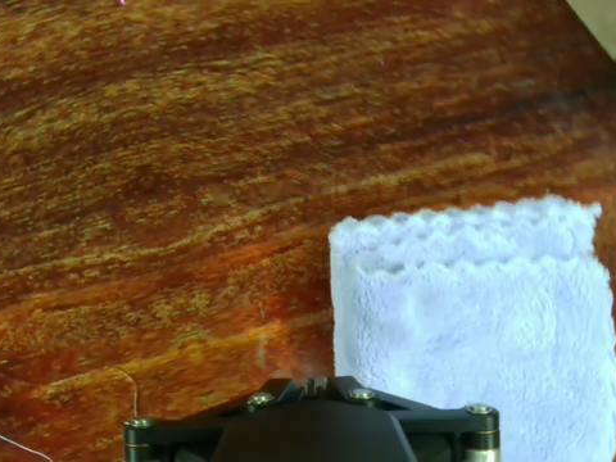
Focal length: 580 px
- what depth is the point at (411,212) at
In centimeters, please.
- 32.8 cm
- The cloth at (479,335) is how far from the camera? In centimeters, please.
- 30.1 cm
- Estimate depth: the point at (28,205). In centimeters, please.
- 32.6 cm
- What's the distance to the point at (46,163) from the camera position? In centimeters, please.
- 32.5 cm
